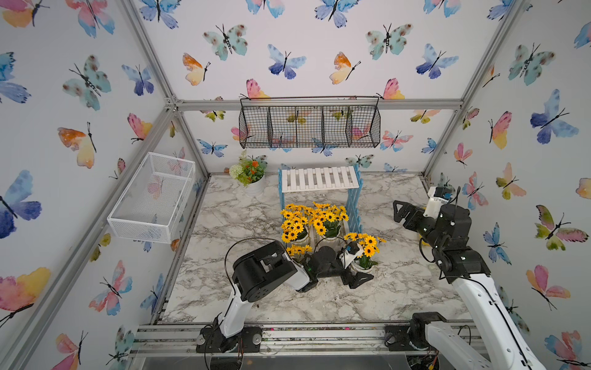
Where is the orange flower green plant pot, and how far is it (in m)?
(248, 171), 1.042 m
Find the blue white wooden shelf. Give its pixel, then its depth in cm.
(311, 178), 83.5 cm
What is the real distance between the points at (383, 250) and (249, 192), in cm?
67.2
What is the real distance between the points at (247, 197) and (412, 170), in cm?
88.9
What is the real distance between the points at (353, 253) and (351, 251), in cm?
1.5
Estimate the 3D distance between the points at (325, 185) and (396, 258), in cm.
43.1
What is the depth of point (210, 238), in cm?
99.3
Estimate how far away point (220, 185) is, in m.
1.187
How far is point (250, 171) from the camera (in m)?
1.036
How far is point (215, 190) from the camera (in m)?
1.168
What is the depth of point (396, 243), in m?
0.980
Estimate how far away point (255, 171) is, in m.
1.021
